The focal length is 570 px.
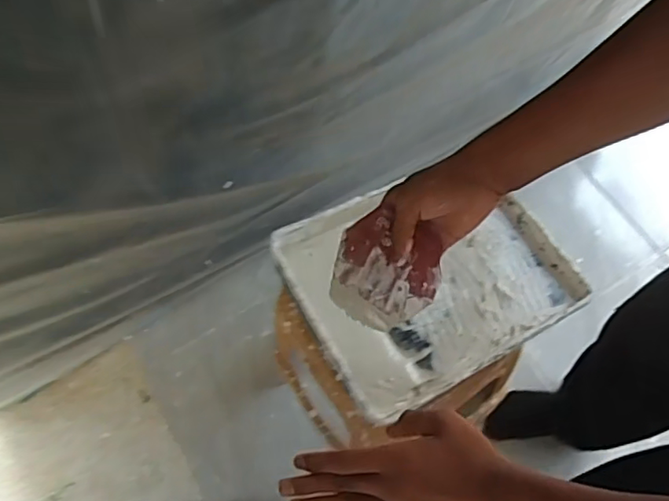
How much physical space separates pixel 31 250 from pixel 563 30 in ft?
3.101

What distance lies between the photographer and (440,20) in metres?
0.713

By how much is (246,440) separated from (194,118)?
2.470 feet

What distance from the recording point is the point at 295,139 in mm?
795

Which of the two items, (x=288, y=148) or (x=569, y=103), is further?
(x=288, y=148)

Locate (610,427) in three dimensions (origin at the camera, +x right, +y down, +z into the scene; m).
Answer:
(0.496, 0.318, 1.005)

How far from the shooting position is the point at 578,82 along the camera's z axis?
42.8 cm

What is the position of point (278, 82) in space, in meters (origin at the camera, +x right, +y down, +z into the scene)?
(-0.061, -0.185, 0.631)

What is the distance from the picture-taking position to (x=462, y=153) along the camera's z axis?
0.478 metres

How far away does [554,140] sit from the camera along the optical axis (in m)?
0.449

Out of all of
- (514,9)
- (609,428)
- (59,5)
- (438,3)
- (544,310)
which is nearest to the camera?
(59,5)

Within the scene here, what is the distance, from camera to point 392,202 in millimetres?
508

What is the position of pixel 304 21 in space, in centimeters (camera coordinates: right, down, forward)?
(-2.8, -21.8, 54.8)

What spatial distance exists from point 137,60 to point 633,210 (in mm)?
1168

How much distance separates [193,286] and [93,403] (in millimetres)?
348

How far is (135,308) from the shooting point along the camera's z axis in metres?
1.041

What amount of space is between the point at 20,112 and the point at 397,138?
753 mm

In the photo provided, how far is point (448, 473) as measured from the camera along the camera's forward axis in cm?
44.0

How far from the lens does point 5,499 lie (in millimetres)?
1136

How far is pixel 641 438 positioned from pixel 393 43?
2.531 ft

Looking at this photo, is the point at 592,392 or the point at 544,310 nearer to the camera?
the point at 544,310

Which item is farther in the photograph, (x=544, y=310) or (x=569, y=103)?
(x=544, y=310)

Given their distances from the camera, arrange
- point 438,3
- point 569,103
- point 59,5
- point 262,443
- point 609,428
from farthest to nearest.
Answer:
point 262,443, point 609,428, point 438,3, point 569,103, point 59,5
